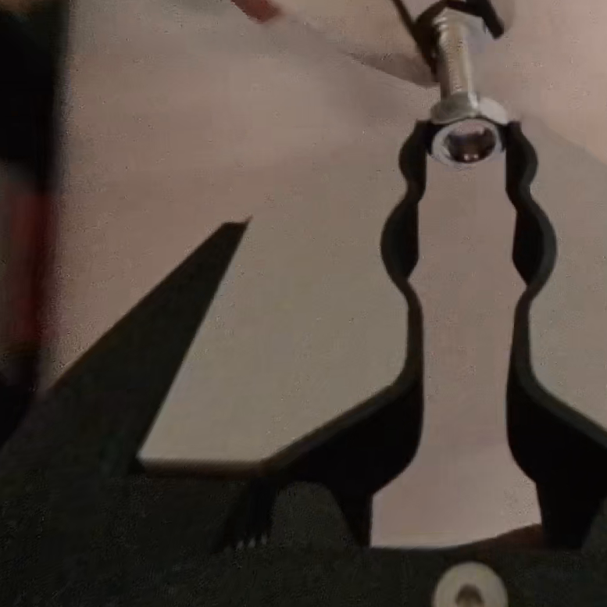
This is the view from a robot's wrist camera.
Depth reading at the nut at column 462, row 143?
13.1 centimetres

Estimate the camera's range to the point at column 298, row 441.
7.1 centimetres

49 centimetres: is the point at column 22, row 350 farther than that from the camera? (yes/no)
no

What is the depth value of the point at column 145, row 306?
8.8 centimetres

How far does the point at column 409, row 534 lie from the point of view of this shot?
21.6 centimetres

